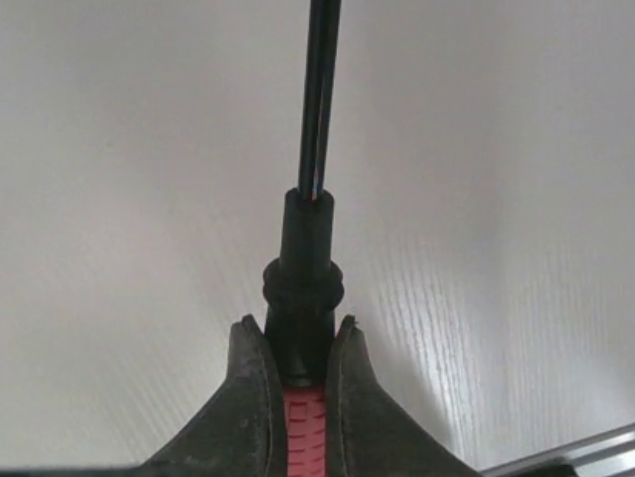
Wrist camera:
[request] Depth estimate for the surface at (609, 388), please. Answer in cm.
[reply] The surface at (609, 388) sits about 38.6 centimeters away.
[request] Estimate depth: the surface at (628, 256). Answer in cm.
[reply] Around 33.5 centimeters.
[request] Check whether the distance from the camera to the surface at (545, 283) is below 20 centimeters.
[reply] nope
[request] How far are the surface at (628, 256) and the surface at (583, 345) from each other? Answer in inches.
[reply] Around 2.3 inches.
